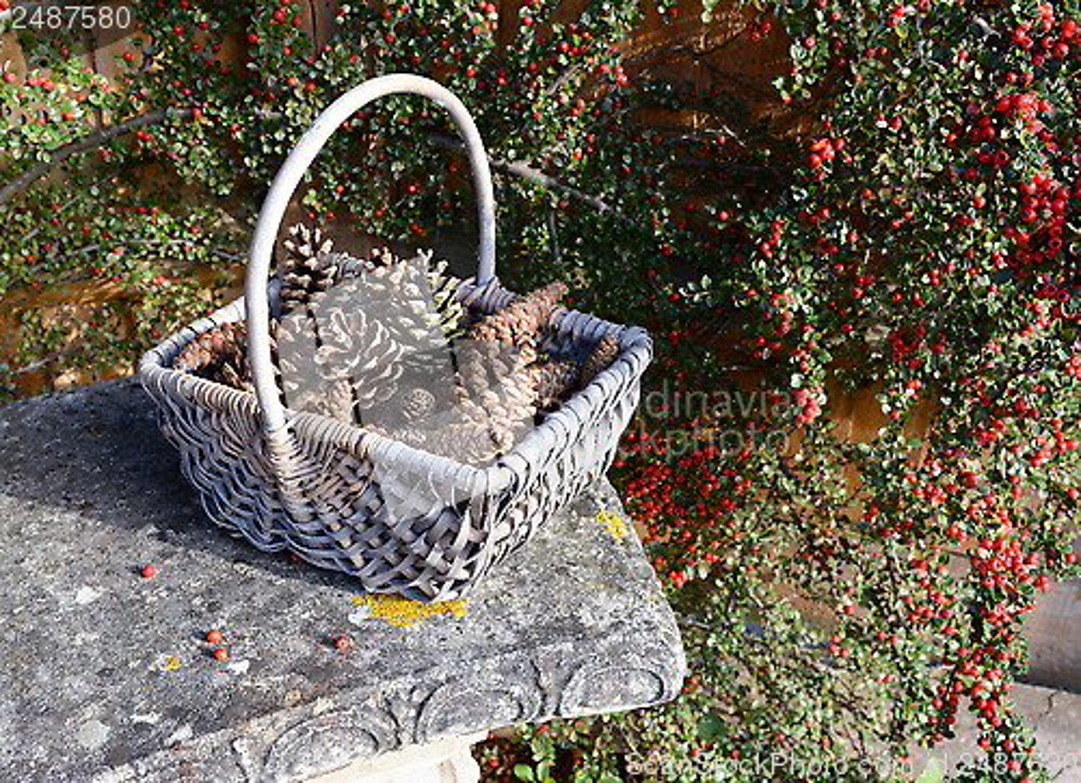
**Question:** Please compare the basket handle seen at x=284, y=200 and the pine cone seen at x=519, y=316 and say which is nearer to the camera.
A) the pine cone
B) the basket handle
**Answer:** B

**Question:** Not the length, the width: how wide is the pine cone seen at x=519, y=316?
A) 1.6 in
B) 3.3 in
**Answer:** A

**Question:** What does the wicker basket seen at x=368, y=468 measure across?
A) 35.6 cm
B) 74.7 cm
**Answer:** A

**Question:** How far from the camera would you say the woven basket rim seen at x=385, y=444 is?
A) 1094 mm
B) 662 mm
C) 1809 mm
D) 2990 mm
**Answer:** B

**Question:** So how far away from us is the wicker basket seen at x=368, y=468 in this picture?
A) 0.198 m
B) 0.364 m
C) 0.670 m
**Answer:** C

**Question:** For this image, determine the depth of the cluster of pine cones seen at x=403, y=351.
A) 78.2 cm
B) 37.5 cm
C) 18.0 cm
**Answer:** A

